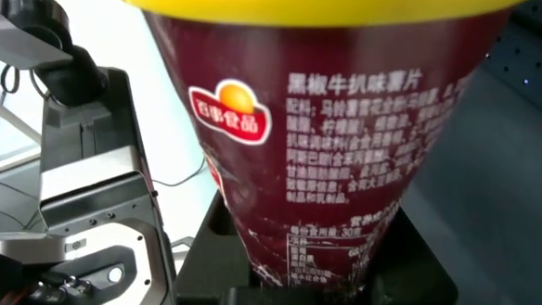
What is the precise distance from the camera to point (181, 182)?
129.9cm

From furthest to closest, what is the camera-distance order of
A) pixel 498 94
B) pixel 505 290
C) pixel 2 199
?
1. pixel 2 199
2. pixel 498 94
3. pixel 505 290

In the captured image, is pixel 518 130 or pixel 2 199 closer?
pixel 518 130

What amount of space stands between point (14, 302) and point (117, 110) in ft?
1.003

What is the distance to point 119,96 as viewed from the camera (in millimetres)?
532

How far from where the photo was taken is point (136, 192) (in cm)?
45.3

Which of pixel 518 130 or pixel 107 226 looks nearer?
pixel 518 130

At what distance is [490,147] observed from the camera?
291mm

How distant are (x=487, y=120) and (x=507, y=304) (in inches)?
6.88

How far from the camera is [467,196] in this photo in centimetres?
26.7

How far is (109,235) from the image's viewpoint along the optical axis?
40.6cm

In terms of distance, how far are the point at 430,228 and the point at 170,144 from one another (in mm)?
1311

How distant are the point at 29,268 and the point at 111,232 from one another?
0.303 ft

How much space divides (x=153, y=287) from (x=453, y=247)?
0.328m

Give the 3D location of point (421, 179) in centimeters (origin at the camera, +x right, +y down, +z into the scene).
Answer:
(14.1, 2.5, 28.3)

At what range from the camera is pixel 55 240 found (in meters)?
0.393

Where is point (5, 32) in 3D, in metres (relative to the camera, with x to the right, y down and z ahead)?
(-0.322, -0.145, 0.368)

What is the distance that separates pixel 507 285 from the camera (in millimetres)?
230

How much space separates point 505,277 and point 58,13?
570 millimetres

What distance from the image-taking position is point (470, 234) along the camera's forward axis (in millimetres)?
251

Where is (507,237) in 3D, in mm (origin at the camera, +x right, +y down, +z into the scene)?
(192, 70, 245)

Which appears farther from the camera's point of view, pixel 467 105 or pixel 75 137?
pixel 75 137

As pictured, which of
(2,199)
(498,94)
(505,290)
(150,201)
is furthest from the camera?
(2,199)
